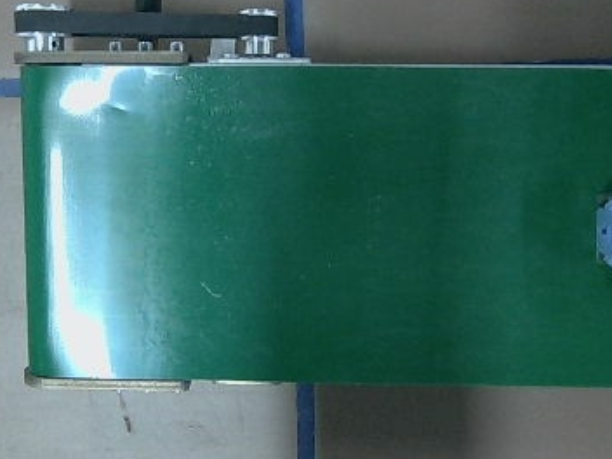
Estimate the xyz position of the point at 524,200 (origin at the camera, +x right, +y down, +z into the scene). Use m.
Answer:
(0.100, -0.014, 0.382)

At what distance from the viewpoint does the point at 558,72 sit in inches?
14.69

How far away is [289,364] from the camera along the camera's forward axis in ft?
1.273

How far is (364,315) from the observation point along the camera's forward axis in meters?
0.386

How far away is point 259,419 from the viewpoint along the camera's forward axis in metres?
0.469

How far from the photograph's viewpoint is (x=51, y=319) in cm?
37.7

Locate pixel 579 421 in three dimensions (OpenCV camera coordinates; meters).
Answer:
(0.155, 0.109, 0.477)

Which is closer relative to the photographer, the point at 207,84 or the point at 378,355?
the point at 207,84

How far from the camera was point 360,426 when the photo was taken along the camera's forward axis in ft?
1.549

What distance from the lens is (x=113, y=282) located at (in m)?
0.376

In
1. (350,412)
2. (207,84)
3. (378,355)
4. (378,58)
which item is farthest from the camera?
(350,412)

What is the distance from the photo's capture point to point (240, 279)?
38.0cm

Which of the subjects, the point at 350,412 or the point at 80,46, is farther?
the point at 350,412

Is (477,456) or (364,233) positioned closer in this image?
(364,233)

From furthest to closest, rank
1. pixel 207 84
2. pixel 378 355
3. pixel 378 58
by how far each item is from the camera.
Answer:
pixel 378 58 → pixel 378 355 → pixel 207 84

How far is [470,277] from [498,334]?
31 mm

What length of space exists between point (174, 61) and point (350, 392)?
0.713 ft

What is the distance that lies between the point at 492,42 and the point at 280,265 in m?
0.172

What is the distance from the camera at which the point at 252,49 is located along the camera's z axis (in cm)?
38.7

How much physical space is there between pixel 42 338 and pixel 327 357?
137 mm

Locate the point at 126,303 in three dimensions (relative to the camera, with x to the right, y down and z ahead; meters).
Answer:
(-0.086, 0.035, 0.378)

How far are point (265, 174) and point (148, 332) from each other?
94 millimetres

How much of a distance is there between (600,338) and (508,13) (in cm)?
17.4
